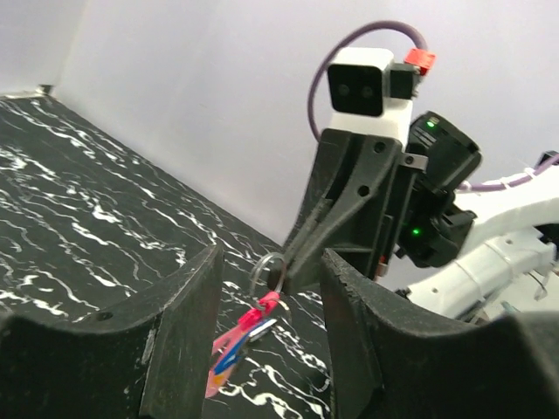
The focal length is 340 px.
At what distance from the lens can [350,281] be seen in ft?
0.333

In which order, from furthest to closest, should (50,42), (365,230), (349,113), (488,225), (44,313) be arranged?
(50,42) > (488,225) > (44,313) > (349,113) > (365,230)

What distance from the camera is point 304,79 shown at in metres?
0.676

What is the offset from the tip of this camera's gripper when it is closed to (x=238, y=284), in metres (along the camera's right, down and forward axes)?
(-0.056, 0.099, 0.412)

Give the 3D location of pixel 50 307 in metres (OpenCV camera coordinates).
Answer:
(-0.230, 0.099, 0.349)

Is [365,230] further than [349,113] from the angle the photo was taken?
No

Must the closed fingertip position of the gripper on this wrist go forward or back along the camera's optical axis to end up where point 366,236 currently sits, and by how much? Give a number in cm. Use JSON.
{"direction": "forward", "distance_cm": 8.2}

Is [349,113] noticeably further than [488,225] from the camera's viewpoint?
No

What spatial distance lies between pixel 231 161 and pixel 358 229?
1.811 feet

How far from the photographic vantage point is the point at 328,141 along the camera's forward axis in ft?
0.785

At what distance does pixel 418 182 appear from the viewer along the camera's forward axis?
0.984 ft

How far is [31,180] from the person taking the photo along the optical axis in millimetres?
478

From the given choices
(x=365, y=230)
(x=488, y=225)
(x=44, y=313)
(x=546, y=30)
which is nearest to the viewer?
(x=365, y=230)

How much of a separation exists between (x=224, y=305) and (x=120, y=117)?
19.87 inches

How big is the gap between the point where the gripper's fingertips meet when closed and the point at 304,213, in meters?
0.071

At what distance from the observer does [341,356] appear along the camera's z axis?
0.101 metres

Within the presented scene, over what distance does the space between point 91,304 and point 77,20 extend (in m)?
0.620

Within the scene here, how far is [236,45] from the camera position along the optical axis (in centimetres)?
67.1

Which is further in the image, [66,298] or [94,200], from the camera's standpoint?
[94,200]

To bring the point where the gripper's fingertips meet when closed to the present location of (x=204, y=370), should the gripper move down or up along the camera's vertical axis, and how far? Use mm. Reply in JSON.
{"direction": "down", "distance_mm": 35}

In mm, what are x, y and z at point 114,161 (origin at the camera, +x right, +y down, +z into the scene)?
(-300, -96, 646)

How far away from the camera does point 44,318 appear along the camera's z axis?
33.7 centimetres

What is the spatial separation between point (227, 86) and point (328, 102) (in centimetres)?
20.8

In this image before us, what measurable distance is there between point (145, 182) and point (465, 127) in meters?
0.618

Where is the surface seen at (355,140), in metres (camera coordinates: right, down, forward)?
(0.057, -0.049, 0.237)

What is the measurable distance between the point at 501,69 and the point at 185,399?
0.742 m

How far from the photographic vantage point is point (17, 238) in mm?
391
